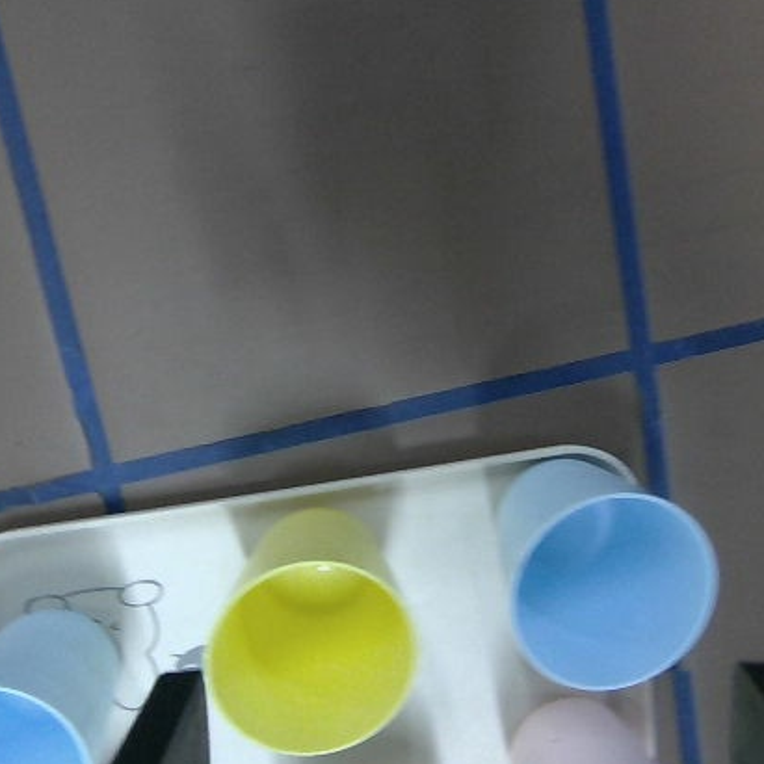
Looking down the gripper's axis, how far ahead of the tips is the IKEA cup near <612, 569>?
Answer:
Approx. 203 millimeters.
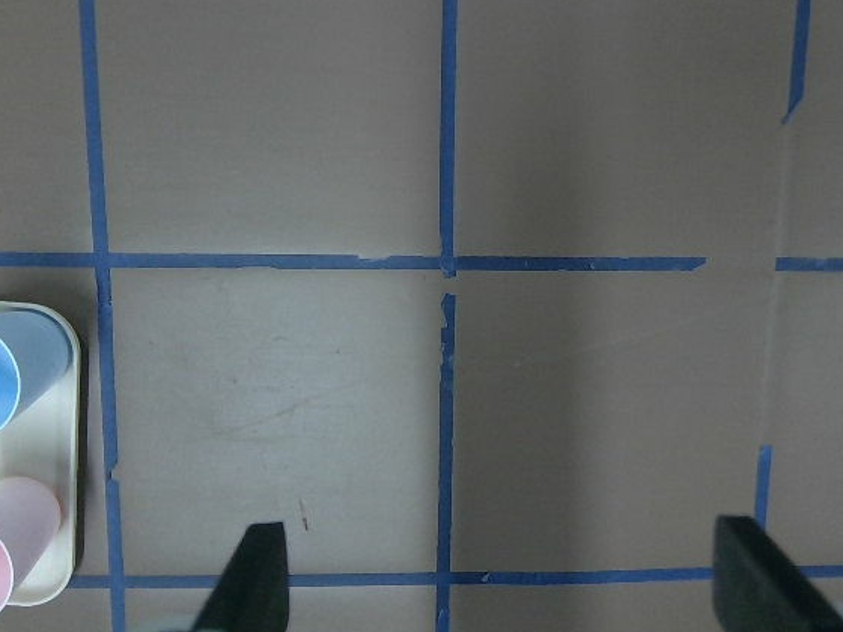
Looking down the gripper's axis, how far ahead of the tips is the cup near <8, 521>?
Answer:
Approx. 263 millimeters.
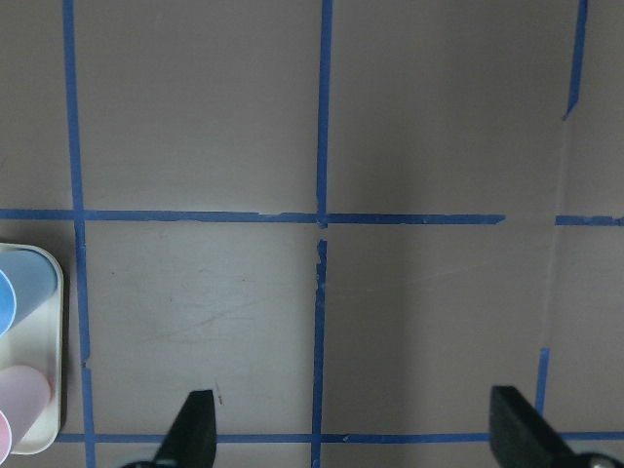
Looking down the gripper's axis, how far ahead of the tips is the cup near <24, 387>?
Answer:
Approx. 255 millimeters.
